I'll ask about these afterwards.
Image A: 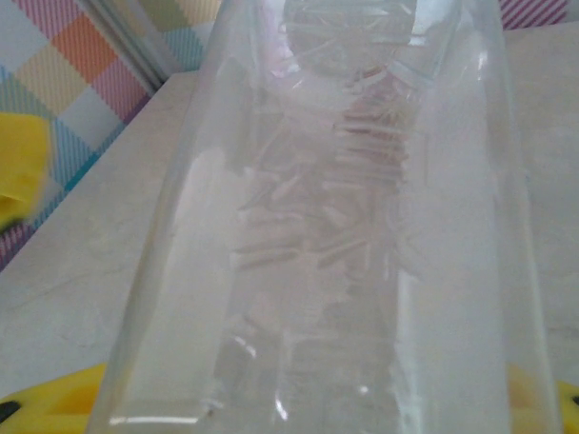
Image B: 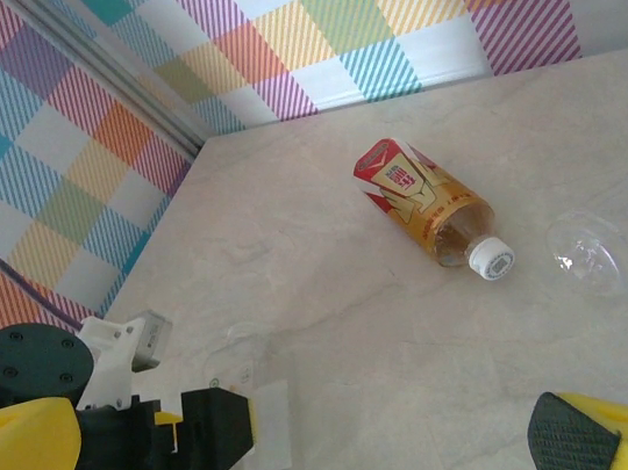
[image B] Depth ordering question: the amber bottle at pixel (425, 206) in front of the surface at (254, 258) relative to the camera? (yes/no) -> Yes.
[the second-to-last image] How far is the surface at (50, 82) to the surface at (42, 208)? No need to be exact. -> 9 inches.
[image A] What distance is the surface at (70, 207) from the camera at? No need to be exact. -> 23 inches.
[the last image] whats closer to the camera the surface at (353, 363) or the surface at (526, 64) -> The surface at (353, 363).
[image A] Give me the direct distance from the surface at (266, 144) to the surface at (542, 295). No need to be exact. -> 8 inches.
